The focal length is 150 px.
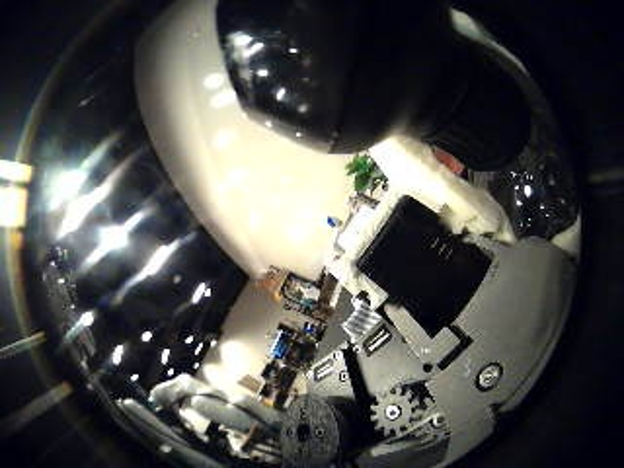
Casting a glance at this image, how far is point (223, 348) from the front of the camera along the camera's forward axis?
157.83 inches

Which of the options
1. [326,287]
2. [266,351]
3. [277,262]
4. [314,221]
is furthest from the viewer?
[266,351]

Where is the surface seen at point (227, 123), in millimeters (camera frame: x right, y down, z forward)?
(-641, -815, 864)

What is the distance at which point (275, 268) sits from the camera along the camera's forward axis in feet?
8.70

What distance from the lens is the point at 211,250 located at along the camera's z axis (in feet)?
12.56

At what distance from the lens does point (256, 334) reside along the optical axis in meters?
4.54

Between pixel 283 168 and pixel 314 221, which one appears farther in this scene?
pixel 314 221

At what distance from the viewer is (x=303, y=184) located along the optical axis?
103.7 centimetres

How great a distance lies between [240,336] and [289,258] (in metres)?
4.88

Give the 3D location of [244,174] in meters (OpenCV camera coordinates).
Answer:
(-0.596, -0.503, 1.205)

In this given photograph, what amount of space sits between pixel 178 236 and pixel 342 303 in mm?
3816

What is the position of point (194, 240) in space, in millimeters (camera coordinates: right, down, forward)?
(-3017, 268, 3158)

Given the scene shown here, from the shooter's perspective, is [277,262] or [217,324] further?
[217,324]

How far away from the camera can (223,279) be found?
4.51 meters

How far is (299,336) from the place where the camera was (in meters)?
3.96

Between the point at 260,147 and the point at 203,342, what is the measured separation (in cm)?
657.2

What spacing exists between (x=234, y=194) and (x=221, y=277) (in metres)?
4.19

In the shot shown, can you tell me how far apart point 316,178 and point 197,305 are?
5137 mm

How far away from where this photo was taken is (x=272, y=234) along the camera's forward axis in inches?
70.15

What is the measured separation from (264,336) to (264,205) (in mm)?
5298

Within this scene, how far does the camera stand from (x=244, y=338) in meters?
4.38

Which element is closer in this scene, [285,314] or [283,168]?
[283,168]

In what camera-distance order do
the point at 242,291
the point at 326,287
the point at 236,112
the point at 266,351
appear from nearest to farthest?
the point at 236,112, the point at 326,287, the point at 266,351, the point at 242,291
